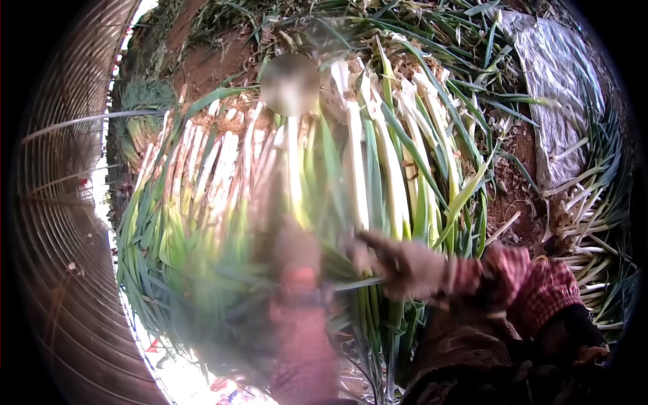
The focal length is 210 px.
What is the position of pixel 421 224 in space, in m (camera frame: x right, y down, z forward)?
(0.201, 0.019, 0.435)

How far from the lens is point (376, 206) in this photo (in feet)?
1.38

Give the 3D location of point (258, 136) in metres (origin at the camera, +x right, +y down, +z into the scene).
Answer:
(-0.194, -0.212, 0.504)

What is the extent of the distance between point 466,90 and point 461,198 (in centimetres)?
66.2

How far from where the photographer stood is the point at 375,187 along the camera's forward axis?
0.42 metres

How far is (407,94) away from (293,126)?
0.941ft

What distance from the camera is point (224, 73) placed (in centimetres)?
124.0

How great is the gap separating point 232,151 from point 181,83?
2427 mm

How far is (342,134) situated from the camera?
453 millimetres

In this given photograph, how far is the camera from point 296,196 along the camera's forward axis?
41.8 cm

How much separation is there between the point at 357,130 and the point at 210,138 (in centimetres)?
43.5

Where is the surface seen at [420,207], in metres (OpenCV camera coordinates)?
(0.200, -0.018, 0.436)

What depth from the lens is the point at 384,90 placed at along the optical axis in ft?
1.44

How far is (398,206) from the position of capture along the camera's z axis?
1.349 feet

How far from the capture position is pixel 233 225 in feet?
1.62

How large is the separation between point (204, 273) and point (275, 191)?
0.983 ft

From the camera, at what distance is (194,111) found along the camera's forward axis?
1.530 ft
